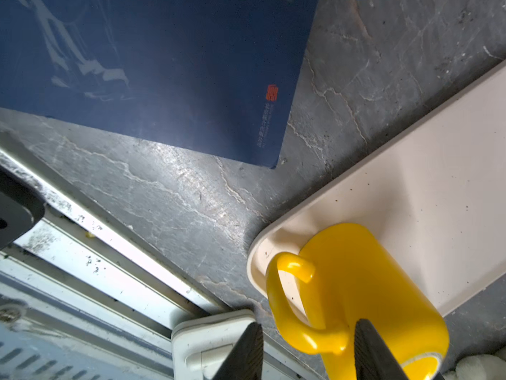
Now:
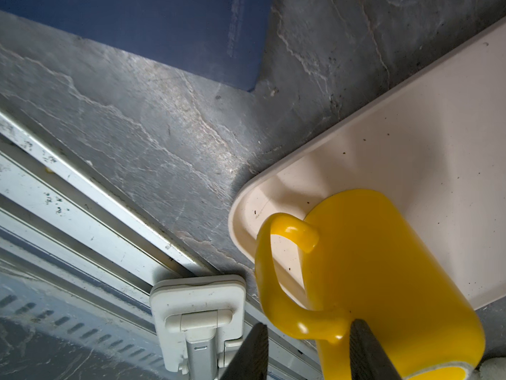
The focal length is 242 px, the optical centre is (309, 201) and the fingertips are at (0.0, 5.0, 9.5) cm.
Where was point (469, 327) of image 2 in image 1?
[435, 323]
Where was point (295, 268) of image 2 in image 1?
[297, 297]
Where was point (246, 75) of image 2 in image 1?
[270, 158]
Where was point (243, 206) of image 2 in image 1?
[257, 249]
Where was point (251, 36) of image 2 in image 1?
[274, 132]
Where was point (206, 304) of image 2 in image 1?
[222, 339]
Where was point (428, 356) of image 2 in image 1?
[408, 350]
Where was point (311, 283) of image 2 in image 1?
[311, 308]
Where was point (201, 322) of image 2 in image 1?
[219, 357]
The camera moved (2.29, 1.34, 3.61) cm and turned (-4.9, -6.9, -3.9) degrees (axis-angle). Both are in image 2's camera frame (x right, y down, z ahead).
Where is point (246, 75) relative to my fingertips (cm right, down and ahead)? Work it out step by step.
Same point in image 1: (270, 158)
Lens distortion: small
With the camera's turn undone = (270, 158) rotated by (4.9, 6.9, 3.9) degrees = (303, 135)
Disparity in y = 135 − 75 = 60 px
Pixels from centre = 135 − 201 = -66 px
Depth = (focal length × move down − pixels from centre × move ahead) / disparity = (242 × 1.34 − (-66) × 3.61) / 60 = (324.28 − (-238.26)) / 60 = 562.54 / 60 = 9.4 cm
Right of the camera ≈ -2.4 cm
Down from the camera ≈ -4.5 cm
From the fingertips = (right, down, depth) − fingertips = (-2.4, -4.5, 9.4) − (0.0, 5.0, 9.5) = (-2.4, -9.5, -0.1) cm
Would the fingertips close on that exact spot? no
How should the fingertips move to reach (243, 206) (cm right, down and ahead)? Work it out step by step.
Same point in image 1: (257, 249)
Lens distortion: small
With the camera's turn undone = (257, 249) rotated by (4.9, 6.9, 3.9) degrees = (285, 225)
Disparity in x = 285 − 243 = 42 px
Pixels from centre = 285 − 309 = -24 px
Depth = (focal length × move right − pixels from centre × move ahead) / disparity = (242 × 2.29 − (-24) × 3.61) / 42 = (554.18 − (-86.64)) / 42 = 640.82 / 42 = 15.3 cm
Right of the camera = (x − centre x) × depth / focal length = (243 − 309) × 15.3 / 242 = -4.2 cm
Down from the camera = (y − centre y) × depth / focal length = (206 − 201) × 15.3 / 242 = 0.3 cm
From the fingertips = (right, down, depth) − fingertips = (-4.2, 0.3, 15.3) − (0.0, 5.0, 9.5) = (-4.2, -4.7, 5.8) cm
Would the fingertips close on that exact spot? no
